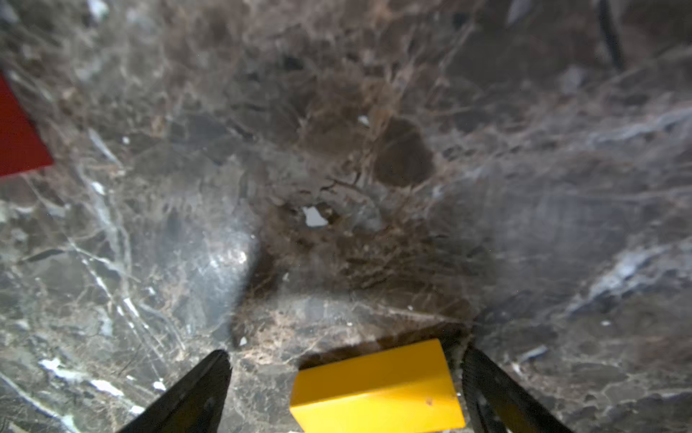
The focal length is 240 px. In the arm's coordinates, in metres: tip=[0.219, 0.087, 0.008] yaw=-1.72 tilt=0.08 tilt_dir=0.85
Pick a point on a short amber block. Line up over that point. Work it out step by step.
Short amber block: at (378, 390)
Spot straight below the gripper: (344, 359)
Error right in the image ~ 0.013 m
Error up in the image ~ 0.001 m
Image right, in the arm's axes = (cos(yaw), sin(yaw)) = (cos(-1.72), sin(-1.72)) = (-0.149, -0.989)
Image up, in the arm's axes = (-sin(yaw), cos(yaw)) = (0.989, -0.149)
Move = error right * image right + error up * image up = 0.013 * (-0.149, -0.989) + 0.001 * (0.989, -0.149) = (-0.001, -0.013) m
New position = tip + move = (0.219, 0.087) + (-0.001, -0.013) = (0.218, 0.074) m
Distance to move = sqrt((-0.001)**2 + (-0.013)**2) = 0.013 m
Lined up before moving (within 0.02 m)? 0.013 < 0.02, so yes
